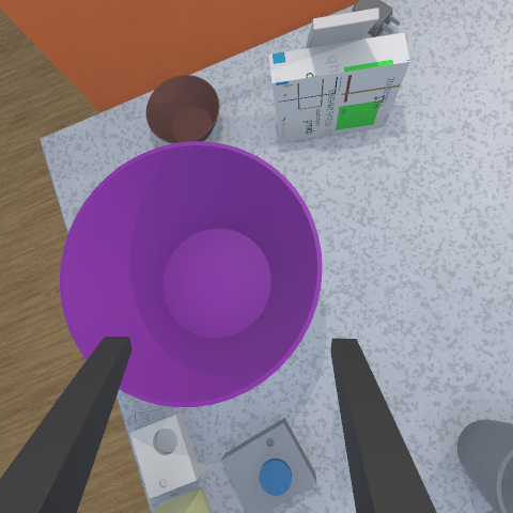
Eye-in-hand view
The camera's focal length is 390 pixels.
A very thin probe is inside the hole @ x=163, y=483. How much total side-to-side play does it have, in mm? 8
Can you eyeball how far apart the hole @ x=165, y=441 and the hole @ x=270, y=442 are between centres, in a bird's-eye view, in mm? 110
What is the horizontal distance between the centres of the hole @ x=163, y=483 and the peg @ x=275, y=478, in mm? 116
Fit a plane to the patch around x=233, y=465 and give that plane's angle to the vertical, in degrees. 90
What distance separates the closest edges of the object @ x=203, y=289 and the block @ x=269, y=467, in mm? 81
